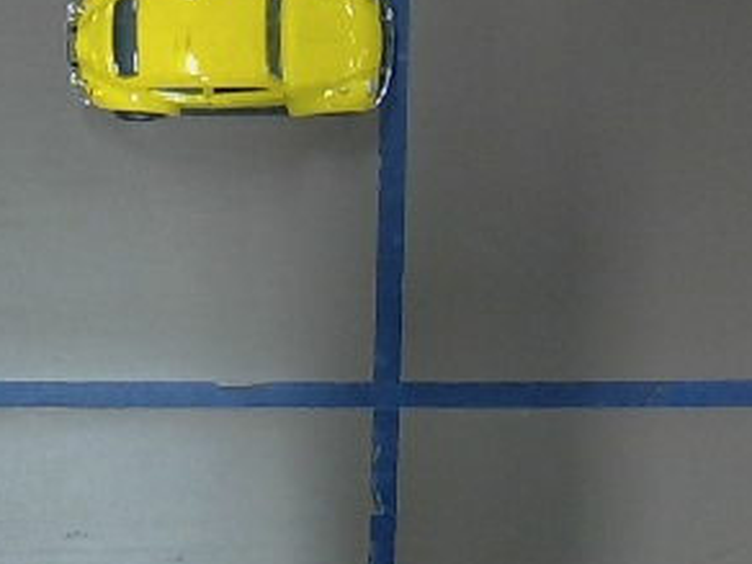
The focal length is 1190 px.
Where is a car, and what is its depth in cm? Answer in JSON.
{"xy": [160, 45], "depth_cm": 40.4}
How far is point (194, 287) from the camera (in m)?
0.446
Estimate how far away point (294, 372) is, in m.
0.452
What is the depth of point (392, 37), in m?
0.418
